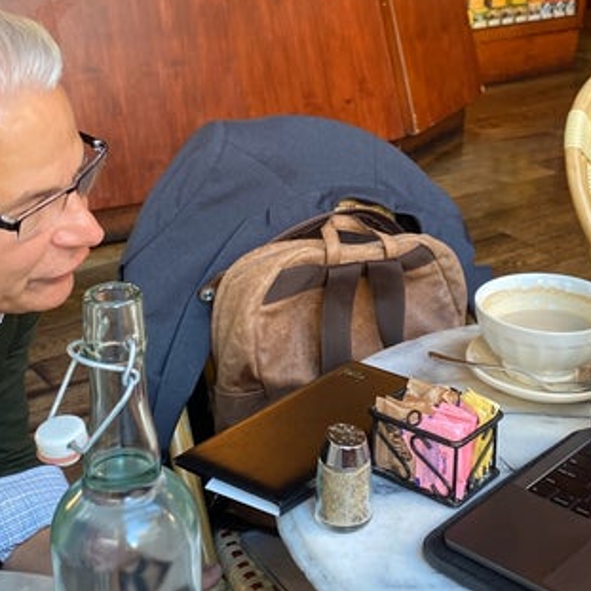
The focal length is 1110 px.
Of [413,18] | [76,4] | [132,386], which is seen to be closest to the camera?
[132,386]

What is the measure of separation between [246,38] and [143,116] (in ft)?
1.52

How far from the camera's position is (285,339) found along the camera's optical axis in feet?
5.48

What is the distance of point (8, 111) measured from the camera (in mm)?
1226

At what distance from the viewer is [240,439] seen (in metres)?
1.23

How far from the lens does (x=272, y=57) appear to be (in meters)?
3.85

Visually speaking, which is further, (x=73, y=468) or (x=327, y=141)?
(x=73, y=468)

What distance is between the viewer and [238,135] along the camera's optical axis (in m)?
1.84

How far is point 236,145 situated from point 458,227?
44 cm

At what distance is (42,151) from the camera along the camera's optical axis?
1.26m

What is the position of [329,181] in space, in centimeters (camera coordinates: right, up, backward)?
(6, 19, -180)

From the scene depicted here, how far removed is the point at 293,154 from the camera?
6.02ft

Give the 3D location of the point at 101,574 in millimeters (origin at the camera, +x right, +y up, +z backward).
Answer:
(-132, -191, -796)

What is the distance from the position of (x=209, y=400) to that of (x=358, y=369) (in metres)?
0.55

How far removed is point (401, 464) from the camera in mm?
1135

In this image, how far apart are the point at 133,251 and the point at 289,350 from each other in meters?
0.30

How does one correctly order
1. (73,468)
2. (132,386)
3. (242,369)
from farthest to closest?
(73,468)
(242,369)
(132,386)

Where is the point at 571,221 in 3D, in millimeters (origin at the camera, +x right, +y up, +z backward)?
(992, 265, -3919)

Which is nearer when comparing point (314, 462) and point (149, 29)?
point (314, 462)

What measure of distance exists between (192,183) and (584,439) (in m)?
0.83

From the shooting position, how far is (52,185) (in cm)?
127

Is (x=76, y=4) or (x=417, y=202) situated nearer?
(x=417, y=202)

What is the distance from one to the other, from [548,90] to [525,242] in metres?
2.14
